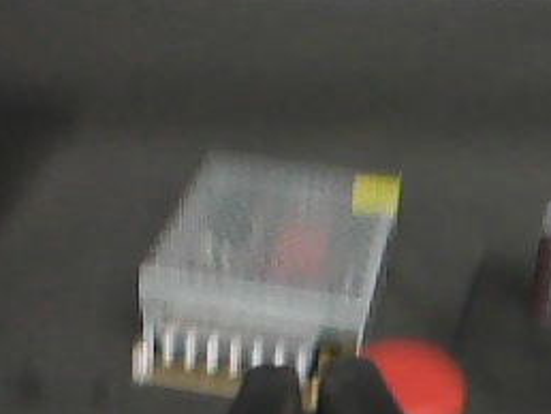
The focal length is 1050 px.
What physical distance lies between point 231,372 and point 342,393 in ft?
1.119

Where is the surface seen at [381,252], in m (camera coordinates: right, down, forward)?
(0.047, 0.020, 0.468)

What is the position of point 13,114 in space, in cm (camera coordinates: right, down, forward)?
(-16.3, -5.8, 66.6)

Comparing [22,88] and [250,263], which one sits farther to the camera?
[22,88]

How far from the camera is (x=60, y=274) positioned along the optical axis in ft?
1.695

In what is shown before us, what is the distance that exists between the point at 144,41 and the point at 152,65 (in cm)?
4.3

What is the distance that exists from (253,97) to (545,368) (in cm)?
30.4

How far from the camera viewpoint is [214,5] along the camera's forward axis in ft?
2.756

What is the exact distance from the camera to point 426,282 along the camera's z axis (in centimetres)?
51.6

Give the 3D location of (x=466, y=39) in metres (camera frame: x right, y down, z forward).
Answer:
(0.145, -0.127, 0.792)

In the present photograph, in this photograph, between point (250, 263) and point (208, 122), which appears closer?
point (250, 263)

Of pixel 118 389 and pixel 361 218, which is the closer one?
pixel 118 389

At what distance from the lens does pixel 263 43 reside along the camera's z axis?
775mm

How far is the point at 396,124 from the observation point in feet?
2.183

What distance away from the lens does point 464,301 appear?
50.4 cm

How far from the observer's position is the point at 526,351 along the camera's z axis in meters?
0.472

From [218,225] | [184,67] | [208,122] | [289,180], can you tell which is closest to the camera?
[218,225]

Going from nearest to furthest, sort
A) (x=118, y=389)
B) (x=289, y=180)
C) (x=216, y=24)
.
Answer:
(x=118, y=389) → (x=289, y=180) → (x=216, y=24)

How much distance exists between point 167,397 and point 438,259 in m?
0.166

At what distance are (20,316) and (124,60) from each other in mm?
296

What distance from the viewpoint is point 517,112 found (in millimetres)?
685

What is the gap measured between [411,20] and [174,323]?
1.462ft

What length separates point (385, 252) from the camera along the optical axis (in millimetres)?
483
